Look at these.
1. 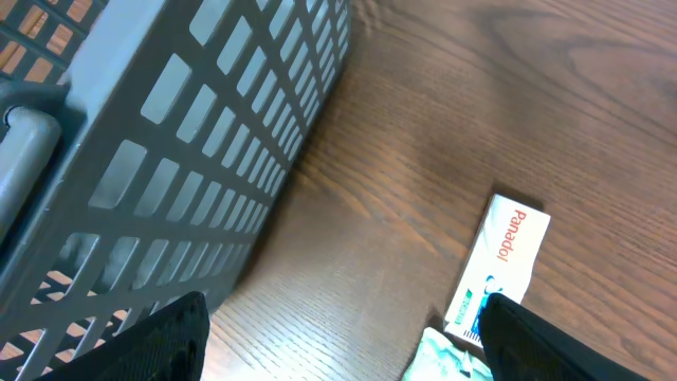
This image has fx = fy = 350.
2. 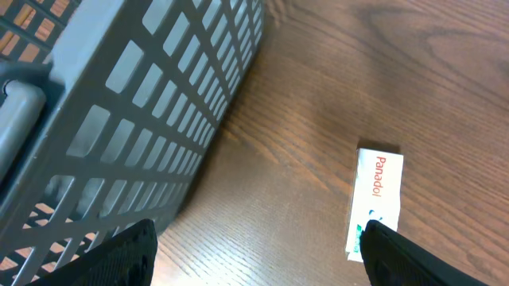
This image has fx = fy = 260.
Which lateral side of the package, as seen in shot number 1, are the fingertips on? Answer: left
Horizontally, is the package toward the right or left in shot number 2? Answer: right
